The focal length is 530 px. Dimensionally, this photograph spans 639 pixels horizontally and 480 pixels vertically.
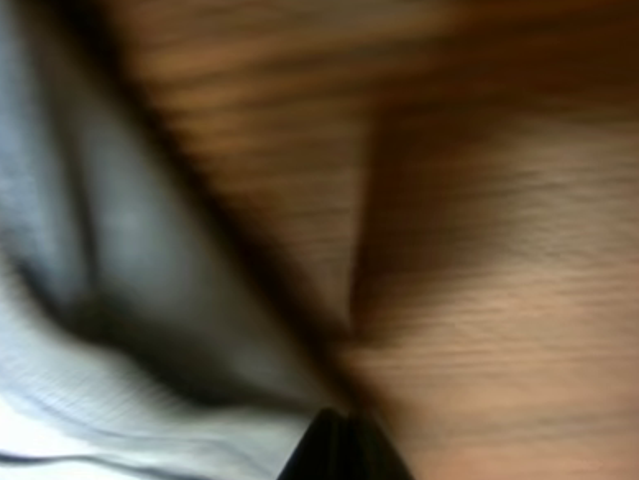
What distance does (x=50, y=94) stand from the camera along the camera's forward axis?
0.083m

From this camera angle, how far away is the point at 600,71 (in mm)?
64

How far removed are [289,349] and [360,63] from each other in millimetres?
58

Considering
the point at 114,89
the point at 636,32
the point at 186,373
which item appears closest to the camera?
the point at 636,32

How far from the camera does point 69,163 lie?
8.8 cm

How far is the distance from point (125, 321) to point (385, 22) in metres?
0.073

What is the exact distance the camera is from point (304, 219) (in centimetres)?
8.9

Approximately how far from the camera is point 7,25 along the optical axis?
78 millimetres

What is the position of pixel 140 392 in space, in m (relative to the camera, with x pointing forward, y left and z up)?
(0.113, 0.037, -0.032)

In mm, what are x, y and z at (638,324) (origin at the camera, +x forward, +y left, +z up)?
(85, -53, -14)

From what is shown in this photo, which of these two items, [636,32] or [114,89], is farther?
[114,89]

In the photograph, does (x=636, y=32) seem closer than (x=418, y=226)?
Yes

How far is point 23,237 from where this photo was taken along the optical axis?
0.319ft

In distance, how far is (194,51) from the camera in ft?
0.250

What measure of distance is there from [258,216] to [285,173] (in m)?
0.010

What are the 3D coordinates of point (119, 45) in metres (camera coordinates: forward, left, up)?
(0.078, 0.029, 0.028)

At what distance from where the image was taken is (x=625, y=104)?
0.066m

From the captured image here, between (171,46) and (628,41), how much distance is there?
0.196 ft

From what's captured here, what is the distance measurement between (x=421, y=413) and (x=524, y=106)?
0.070 metres

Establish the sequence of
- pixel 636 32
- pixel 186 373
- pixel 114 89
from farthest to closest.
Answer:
1. pixel 186 373
2. pixel 114 89
3. pixel 636 32

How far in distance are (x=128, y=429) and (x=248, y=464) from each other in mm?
28

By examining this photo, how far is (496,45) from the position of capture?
6.6 cm
